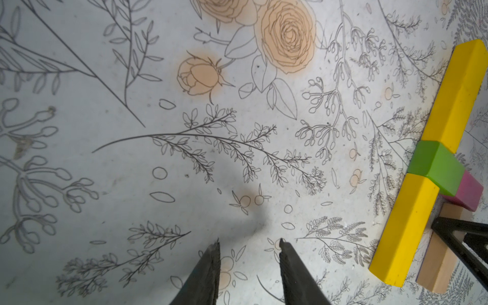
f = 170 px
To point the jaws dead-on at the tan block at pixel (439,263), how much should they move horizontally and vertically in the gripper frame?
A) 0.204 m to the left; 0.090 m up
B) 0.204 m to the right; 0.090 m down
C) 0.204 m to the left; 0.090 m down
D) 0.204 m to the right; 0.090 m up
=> B)
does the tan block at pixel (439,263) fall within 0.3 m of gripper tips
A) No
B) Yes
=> B)
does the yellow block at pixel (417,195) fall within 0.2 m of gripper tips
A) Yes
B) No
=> A)
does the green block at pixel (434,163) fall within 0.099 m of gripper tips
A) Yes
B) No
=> B)
